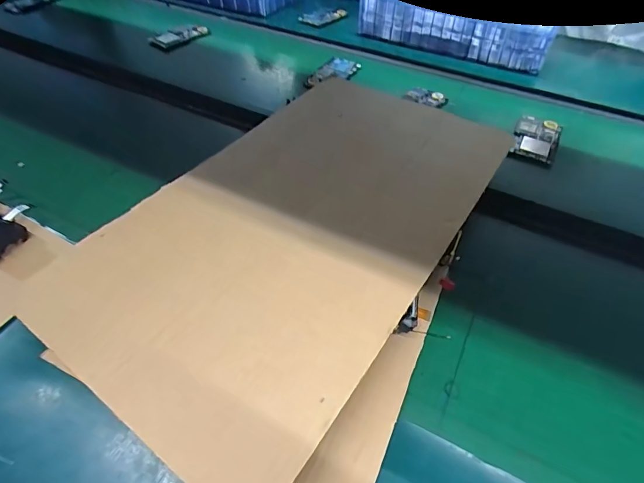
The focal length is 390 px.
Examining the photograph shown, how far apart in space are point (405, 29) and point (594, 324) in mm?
624

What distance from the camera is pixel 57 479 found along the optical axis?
0.309 metres

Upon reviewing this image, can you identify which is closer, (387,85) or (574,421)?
(574,421)

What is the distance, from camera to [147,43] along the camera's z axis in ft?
2.393

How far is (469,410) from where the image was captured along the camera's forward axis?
1.112 ft

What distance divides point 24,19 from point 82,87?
155 millimetres

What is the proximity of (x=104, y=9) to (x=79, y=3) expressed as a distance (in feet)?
0.169

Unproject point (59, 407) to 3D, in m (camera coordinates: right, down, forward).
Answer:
(-0.227, 0.143, 0.337)

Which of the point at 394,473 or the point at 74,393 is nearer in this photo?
the point at 394,473

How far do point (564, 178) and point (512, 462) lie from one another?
41.4cm

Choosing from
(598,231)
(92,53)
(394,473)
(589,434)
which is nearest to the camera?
(394,473)

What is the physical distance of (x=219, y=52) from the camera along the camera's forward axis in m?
0.790

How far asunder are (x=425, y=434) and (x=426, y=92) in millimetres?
551

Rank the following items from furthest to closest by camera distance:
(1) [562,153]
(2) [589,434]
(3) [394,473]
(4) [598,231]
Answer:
(1) [562,153]
(4) [598,231]
(2) [589,434]
(3) [394,473]

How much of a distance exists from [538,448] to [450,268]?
18.6 centimetres

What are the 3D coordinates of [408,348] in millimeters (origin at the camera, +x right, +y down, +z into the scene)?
(82, 101, 367)

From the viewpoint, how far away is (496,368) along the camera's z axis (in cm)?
36.6

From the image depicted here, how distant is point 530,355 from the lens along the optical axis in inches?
14.90

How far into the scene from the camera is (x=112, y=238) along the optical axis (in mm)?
385

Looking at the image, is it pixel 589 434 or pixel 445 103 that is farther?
pixel 445 103

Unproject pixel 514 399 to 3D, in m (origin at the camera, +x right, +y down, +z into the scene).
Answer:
(0.171, 0.140, 0.347)

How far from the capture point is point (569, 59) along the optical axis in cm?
89.2

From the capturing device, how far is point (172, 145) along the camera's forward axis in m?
1.012
